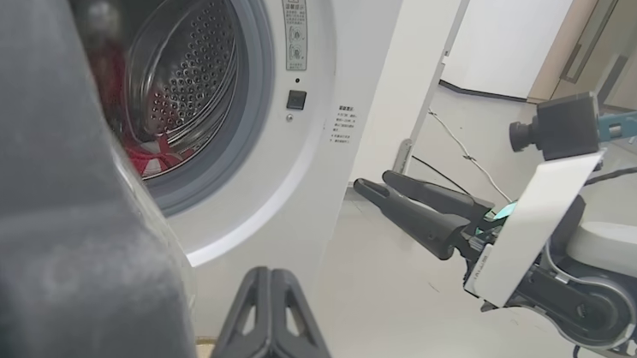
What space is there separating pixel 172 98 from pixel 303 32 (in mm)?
164

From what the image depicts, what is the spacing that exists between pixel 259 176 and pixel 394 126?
2.731ft

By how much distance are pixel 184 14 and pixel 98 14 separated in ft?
0.265

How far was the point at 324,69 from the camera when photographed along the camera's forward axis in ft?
1.524

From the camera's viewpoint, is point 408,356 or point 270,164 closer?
point 270,164

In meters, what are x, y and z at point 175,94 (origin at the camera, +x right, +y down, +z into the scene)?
(-0.162, -0.096, 0.469)

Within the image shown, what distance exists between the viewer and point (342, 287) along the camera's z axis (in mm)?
939

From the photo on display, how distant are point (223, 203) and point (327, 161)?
0.449 feet

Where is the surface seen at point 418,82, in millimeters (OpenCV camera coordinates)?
(275, -265, 1217)

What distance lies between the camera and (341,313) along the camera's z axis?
86.5 cm

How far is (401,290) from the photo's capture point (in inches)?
38.74

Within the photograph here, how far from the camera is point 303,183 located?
1.698 feet

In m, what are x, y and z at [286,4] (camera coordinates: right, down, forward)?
(-0.032, -0.169, 0.417)

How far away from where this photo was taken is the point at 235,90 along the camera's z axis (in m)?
0.472

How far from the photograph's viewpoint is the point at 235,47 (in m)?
0.439

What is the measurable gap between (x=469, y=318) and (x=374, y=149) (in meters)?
0.549

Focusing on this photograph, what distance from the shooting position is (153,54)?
43.6 centimetres

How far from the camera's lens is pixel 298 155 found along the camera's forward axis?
51.2 centimetres

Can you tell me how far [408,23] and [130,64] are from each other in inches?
32.92
